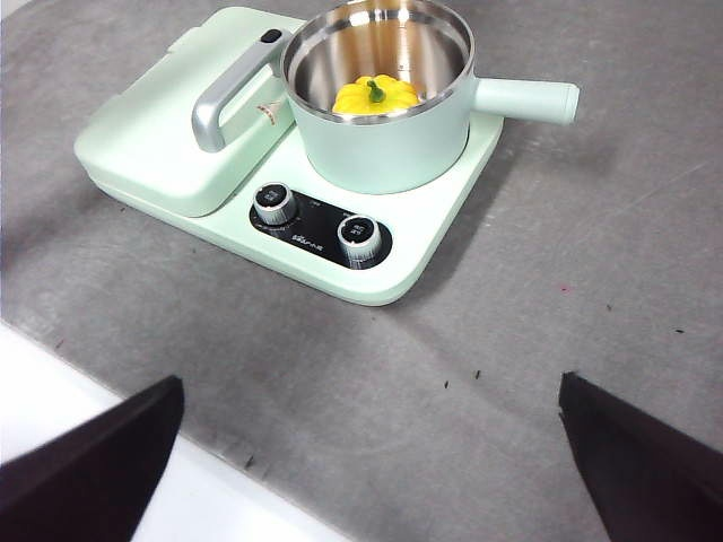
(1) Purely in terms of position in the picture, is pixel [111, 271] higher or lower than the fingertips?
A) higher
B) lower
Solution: A) higher
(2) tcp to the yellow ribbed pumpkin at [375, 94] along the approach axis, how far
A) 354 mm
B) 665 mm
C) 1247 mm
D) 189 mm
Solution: A) 354 mm
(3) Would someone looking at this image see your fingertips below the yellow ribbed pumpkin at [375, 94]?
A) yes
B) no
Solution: A) yes
